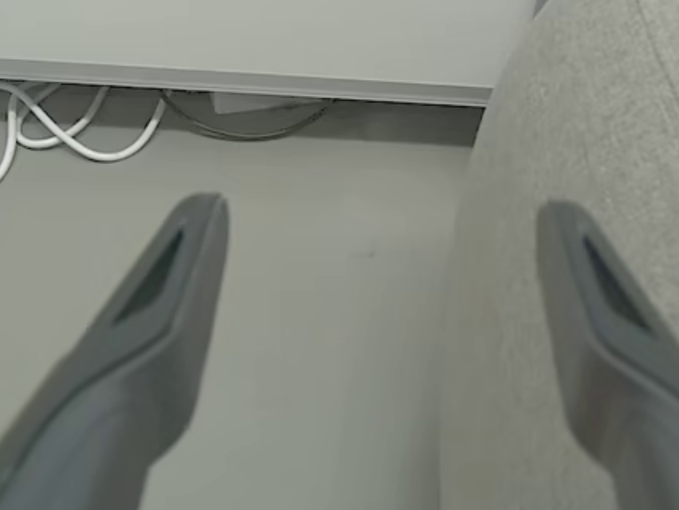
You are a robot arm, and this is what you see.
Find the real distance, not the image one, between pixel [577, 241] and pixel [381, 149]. 646 mm
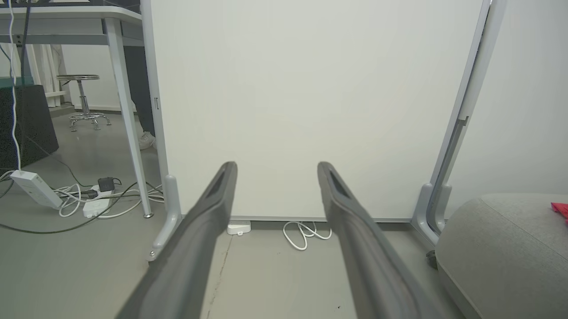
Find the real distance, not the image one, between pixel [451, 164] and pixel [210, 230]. 977 mm
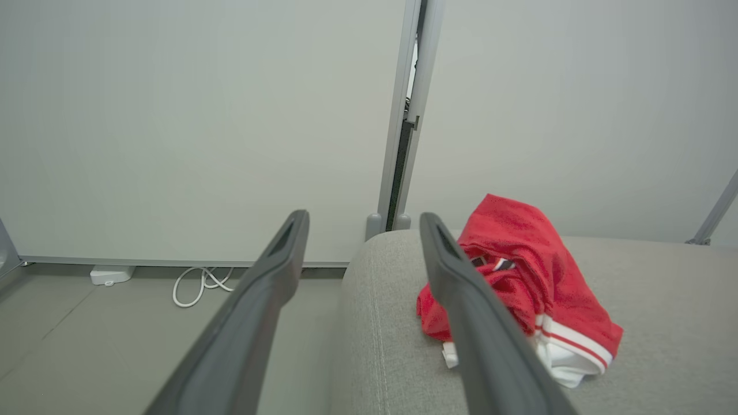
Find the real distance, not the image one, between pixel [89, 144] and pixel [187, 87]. 264 mm
